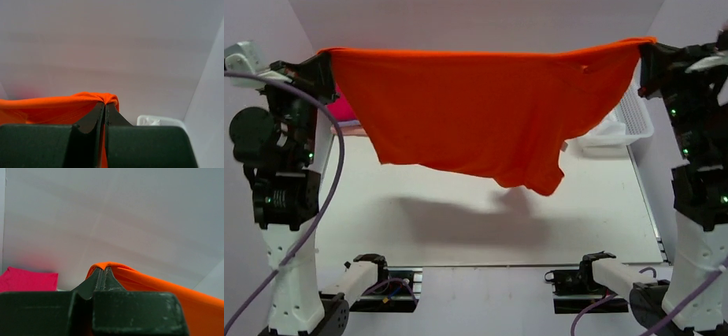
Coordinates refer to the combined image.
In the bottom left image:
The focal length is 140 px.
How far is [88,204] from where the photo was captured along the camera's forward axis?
0.598m

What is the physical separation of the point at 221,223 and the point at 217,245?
0.137 meters

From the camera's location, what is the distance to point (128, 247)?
73.7 cm

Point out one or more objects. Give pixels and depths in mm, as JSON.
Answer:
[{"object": "magenta-pink shirt", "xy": [28, 279], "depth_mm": 655}]

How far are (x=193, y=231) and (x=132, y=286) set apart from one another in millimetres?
721

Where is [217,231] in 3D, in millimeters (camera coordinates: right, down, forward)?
(594, -121, 743)

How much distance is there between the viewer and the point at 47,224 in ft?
2.048

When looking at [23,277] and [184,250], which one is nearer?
[23,277]

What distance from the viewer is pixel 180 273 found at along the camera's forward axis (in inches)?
35.02

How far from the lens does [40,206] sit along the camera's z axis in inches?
22.79

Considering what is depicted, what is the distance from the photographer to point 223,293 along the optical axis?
80.5cm

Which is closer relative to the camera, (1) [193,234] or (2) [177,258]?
(1) [193,234]

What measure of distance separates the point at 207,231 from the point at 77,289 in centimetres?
86.8

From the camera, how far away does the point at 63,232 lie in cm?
65.3

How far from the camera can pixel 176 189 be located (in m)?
0.602

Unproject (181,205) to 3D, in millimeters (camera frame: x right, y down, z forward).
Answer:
(341, -226, 645)

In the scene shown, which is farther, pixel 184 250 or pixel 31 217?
pixel 184 250

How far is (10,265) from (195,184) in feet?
3.219
